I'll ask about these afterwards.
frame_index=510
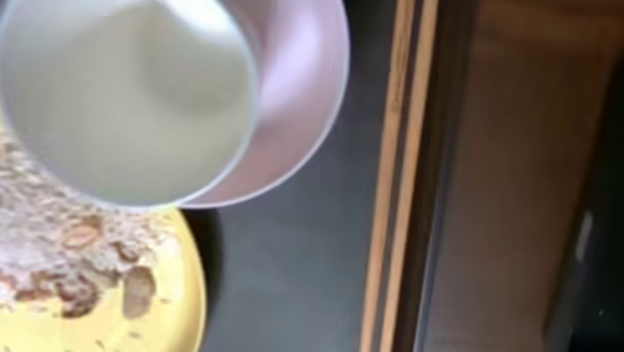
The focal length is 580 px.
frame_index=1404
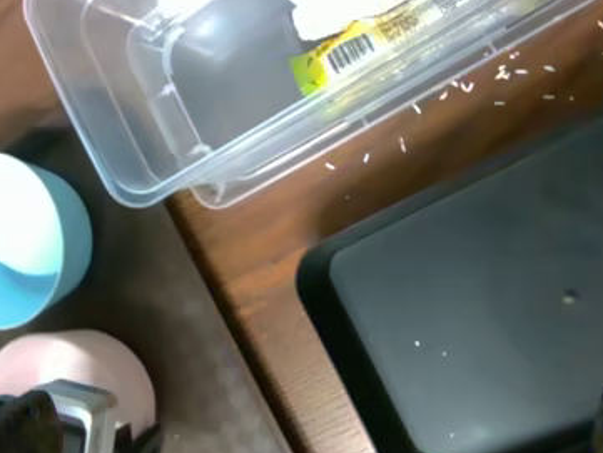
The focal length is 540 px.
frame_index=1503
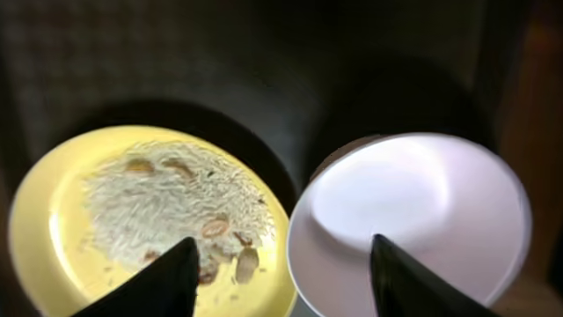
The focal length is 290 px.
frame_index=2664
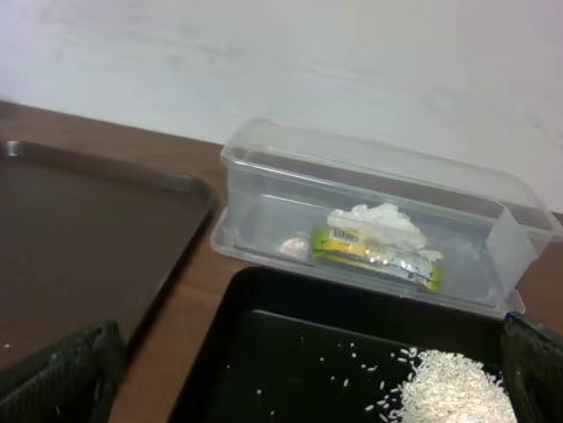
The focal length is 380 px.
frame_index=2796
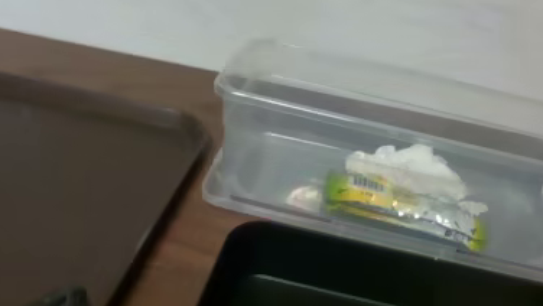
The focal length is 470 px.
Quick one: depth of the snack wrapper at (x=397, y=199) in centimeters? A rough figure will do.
38 cm
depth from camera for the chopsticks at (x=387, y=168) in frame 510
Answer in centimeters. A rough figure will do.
27 cm
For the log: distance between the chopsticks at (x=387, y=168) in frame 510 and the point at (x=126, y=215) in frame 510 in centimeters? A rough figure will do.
12 cm
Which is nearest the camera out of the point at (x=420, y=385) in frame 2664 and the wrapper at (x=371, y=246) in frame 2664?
The point at (x=420, y=385) in frame 2664
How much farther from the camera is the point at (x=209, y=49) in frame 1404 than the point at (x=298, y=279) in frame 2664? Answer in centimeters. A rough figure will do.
5 cm
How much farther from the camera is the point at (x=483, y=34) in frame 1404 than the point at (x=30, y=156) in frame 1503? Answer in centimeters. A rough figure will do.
12 cm
